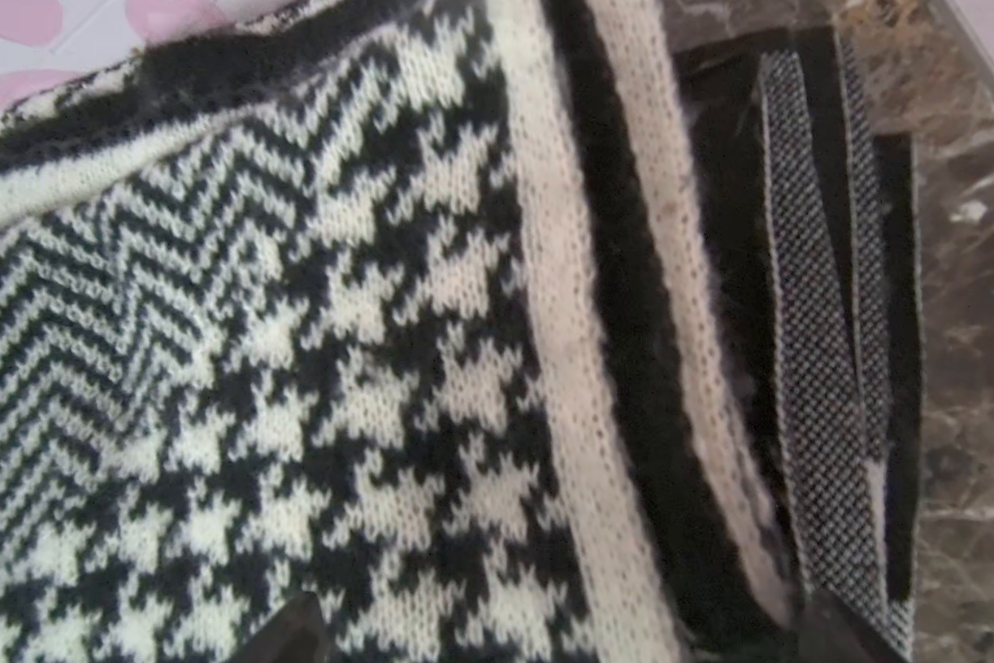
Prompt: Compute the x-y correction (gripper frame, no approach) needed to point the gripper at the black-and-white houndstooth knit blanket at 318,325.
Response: Left: 57 mm, then up: 29 mm

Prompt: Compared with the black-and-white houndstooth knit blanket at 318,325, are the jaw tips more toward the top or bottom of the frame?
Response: Bottom

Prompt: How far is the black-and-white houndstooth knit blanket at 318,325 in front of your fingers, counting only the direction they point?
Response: Roughly 49 mm

